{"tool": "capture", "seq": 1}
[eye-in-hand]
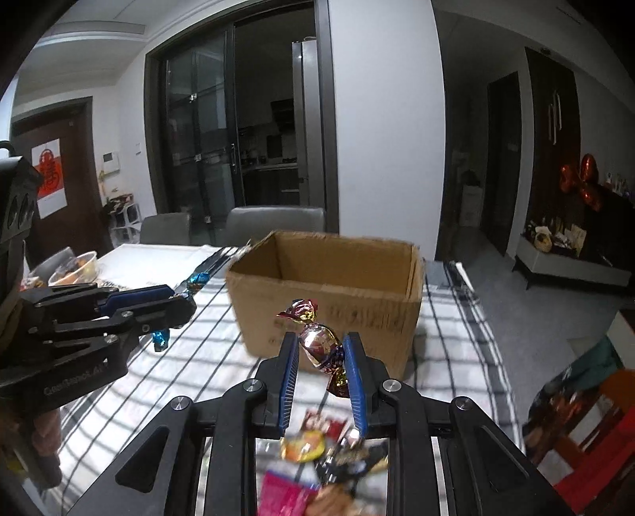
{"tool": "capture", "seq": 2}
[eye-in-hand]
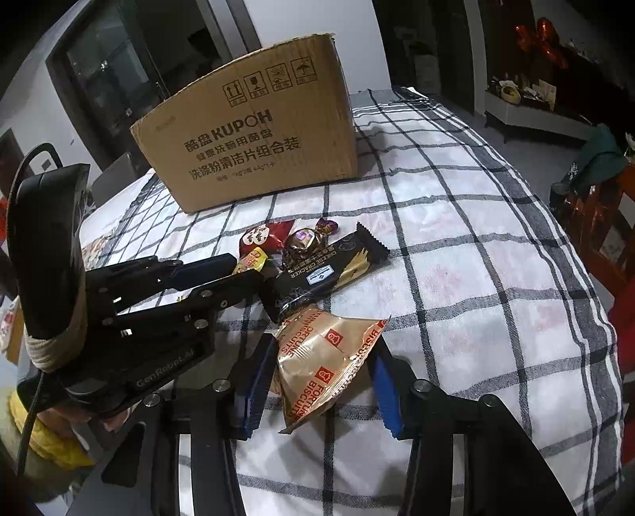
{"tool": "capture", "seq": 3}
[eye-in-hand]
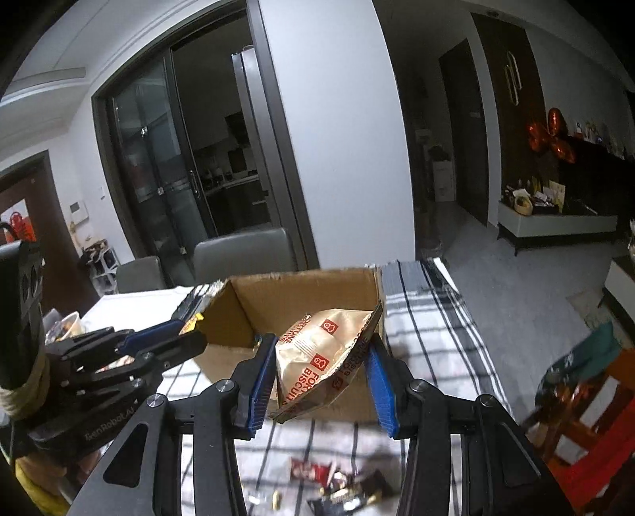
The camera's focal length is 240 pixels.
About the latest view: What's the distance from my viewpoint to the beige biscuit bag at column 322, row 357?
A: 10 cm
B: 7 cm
A
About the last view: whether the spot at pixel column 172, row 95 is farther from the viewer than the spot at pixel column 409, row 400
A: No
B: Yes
B
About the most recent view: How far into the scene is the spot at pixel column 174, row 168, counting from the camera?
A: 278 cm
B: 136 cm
B
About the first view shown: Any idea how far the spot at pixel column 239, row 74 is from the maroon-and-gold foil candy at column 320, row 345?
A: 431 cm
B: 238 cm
A
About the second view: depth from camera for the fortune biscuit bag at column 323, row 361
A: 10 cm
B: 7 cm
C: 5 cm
A
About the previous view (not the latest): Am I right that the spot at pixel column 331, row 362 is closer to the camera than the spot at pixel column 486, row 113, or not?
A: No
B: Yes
B
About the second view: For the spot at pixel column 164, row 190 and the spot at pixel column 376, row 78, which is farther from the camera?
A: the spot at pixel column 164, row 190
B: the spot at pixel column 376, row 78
B
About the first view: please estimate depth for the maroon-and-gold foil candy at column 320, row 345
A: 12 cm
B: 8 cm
A
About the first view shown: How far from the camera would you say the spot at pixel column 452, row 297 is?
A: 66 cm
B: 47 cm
B
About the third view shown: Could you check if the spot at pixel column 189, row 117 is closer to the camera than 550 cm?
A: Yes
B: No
A
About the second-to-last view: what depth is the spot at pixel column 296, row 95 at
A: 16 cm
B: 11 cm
A
